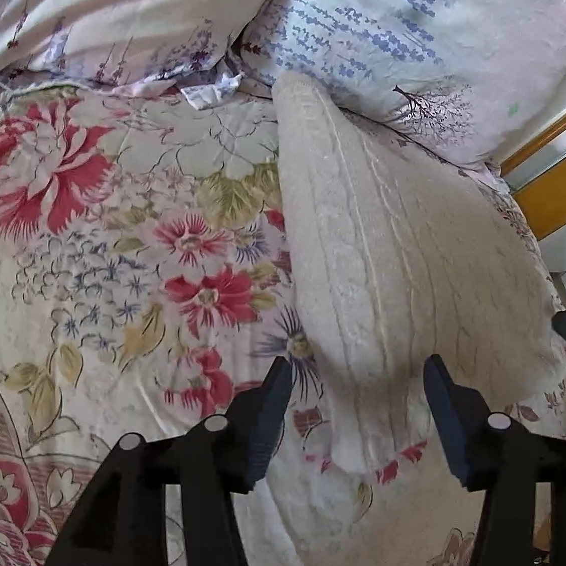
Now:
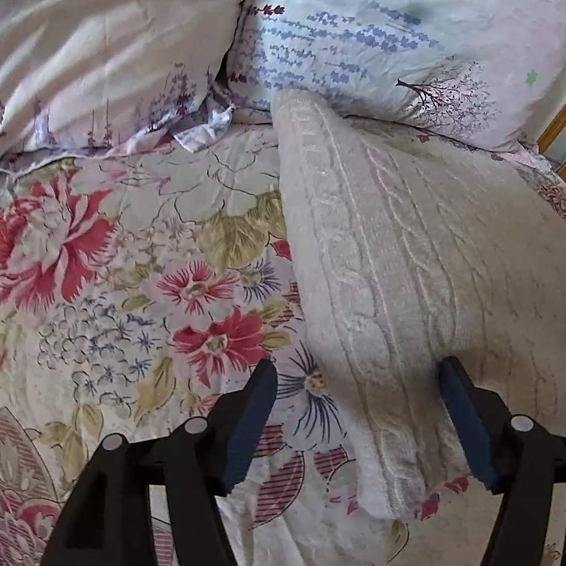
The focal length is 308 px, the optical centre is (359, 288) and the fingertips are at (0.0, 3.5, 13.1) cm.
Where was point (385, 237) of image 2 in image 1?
[376, 220]
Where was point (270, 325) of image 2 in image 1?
[259, 287]
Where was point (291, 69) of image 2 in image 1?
[306, 52]
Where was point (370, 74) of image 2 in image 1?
[373, 75]
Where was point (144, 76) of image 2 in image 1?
[176, 22]
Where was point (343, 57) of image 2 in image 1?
[355, 53]
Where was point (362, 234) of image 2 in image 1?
[357, 214]
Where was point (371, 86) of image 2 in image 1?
[370, 86]
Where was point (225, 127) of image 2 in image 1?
[231, 92]
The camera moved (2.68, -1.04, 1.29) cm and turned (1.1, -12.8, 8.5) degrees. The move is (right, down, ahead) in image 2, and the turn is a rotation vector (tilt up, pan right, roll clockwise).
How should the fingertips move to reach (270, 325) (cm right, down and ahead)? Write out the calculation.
In image 1: (259, 287)
Lens distortion: small
With the camera's turn undone = (259, 287) rotated by (-1.1, 12.8, -8.5) degrees = (332, 302)
Disparity in x = 332 - 270 = 62 px
Pixels from centre = 332 - 359 = -27 px
Depth = (focal length * move right - pixels from centre * move ahead) / disparity = (308 * 2.68 - (-27) * 1.29) / 62 = (825.44 - (-34.83)) / 62 = 860.27 / 62 = 13.9 cm
Right of the camera = (x - centre x) * depth / focal length = (270 - 359) * 13.9 / 308 = -4.0 cm
Down from the camera = (y - centre y) * depth / focal length = (325 - 288) * 13.9 / 308 = 1.7 cm
From the fingertips = (right, down, depth) - fingertips = (-4.0, 1.7, 13.9) - (0.0, 3.5, 13.1) = (-4.0, -1.8, 0.8) cm
Between the fingers? maybe
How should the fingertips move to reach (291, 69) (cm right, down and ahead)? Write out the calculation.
In image 1: (306, 52)
Lens distortion: too large to triangulate
Estimated depth ≈ 19.7 cm
Right of the camera ≈ -5.4 cm
Down from the camera ≈ -17.6 cm
From the fingertips = (right, down, depth) - fingertips = (-5.4, -17.6, 19.7) - (0.0, 3.5, 13.1) = (-5.4, -21.1, 6.6) cm
Between the fingers? no
